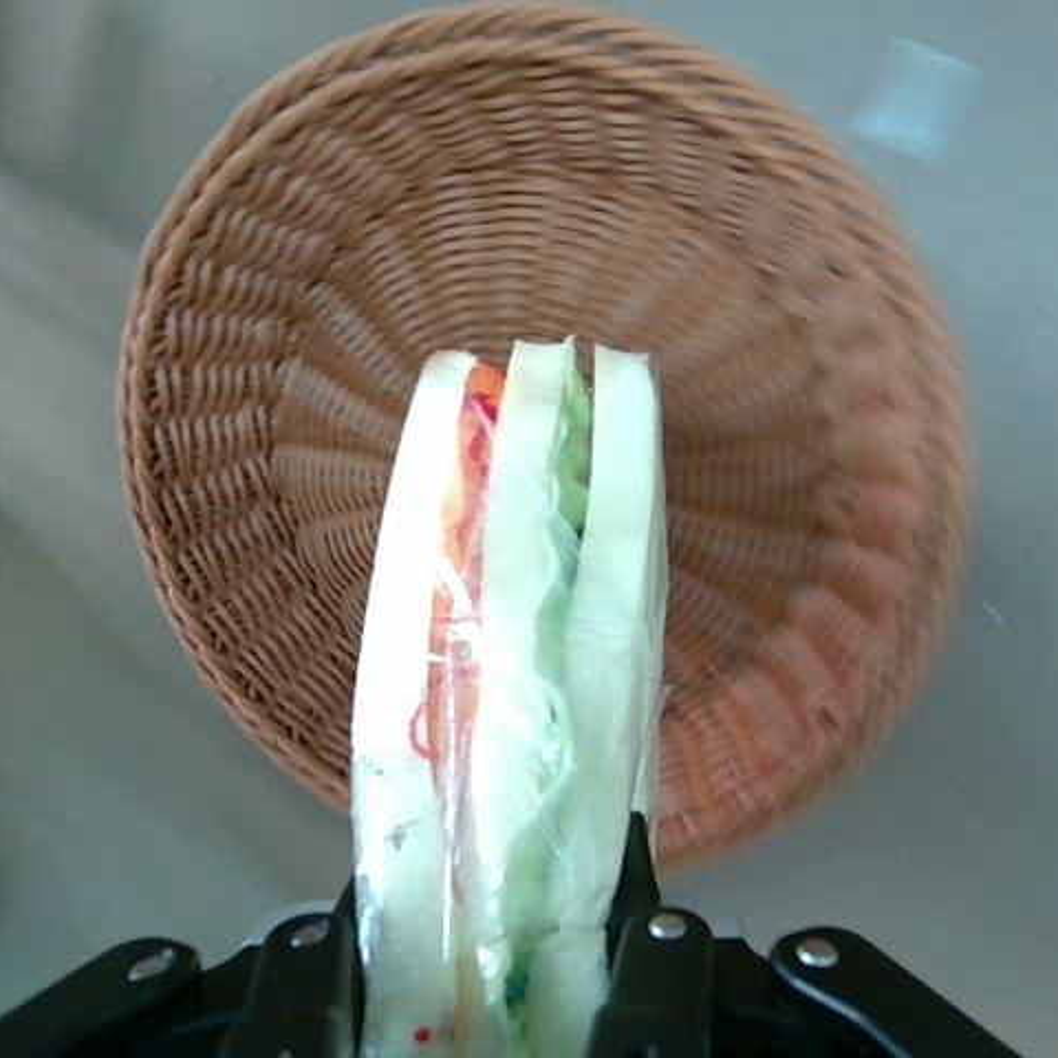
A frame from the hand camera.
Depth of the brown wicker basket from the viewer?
302 millimetres
